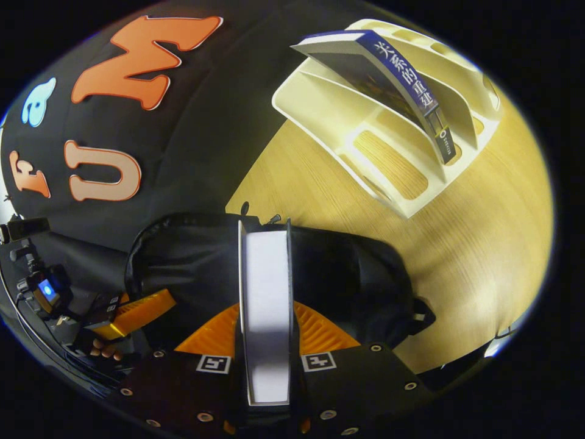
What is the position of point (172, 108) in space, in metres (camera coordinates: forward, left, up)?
(0.356, 0.293, 0.340)

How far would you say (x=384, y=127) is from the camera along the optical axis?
11.57 inches

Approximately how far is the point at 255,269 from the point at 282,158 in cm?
47.9

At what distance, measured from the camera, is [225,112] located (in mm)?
447

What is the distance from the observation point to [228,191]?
74.8 centimetres

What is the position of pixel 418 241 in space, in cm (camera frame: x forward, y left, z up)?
(23.0, -18.0, -3.2)

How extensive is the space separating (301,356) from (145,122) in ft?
1.979

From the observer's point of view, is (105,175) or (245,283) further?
(105,175)

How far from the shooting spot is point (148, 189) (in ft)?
1.779

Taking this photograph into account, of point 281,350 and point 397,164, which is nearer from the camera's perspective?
point 281,350

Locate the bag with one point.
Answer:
[356,274]

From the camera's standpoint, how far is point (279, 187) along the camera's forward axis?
51.9 cm

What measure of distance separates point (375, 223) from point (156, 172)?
638 mm

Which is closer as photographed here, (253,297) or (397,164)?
(253,297)

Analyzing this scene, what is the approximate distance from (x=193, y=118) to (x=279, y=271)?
0.529m

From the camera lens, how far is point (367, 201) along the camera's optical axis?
1.024ft

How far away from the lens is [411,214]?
246 millimetres

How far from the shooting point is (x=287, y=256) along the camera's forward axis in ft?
0.409
